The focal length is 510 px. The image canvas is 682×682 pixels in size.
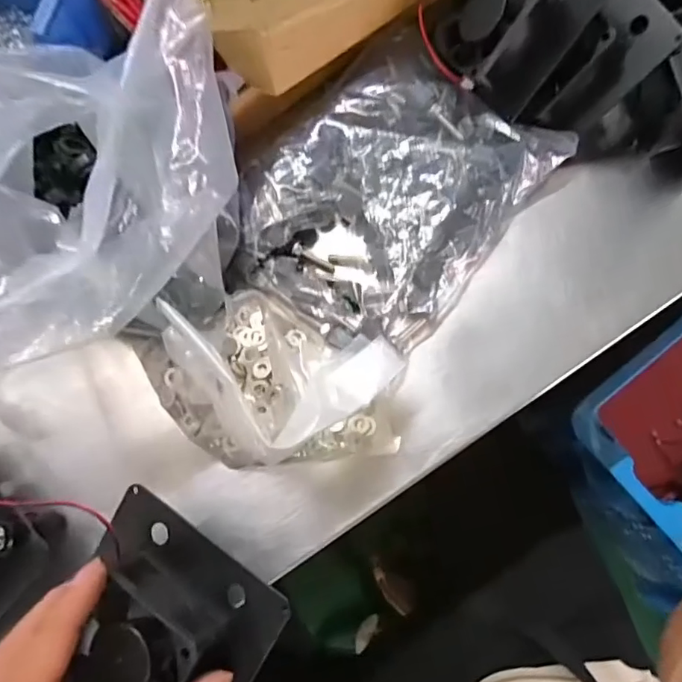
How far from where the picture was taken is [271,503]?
299mm

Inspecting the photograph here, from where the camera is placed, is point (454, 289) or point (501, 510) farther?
point (501, 510)

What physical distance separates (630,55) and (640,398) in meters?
0.486

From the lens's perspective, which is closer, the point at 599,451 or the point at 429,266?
the point at 429,266

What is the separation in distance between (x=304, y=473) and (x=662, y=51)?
1.056 feet

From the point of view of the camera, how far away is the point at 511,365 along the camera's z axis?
0.997ft

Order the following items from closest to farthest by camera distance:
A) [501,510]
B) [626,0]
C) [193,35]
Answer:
1. [193,35]
2. [626,0]
3. [501,510]

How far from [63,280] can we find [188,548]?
13.0 centimetres

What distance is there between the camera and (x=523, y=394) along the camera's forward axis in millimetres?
296

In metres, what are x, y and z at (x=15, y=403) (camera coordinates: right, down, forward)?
(-0.187, 0.038, 0.312)

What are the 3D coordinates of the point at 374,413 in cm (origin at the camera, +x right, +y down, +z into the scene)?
(2.1, 4.4, 30.1)

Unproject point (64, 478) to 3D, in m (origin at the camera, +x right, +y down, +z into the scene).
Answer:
(-0.163, 0.084, 0.315)

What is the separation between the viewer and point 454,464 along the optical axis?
2.098ft

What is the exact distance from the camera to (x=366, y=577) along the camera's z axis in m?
0.909

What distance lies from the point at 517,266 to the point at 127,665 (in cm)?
30.1

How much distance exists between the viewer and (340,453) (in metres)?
0.301

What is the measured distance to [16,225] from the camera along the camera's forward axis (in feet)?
0.910

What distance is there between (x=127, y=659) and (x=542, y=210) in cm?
33.9

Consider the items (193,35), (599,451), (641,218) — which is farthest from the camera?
(599,451)

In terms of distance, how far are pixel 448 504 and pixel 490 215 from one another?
43.9cm

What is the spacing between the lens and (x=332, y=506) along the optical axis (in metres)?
0.293

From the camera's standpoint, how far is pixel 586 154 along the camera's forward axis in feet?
1.111

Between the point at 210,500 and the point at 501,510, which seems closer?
the point at 210,500
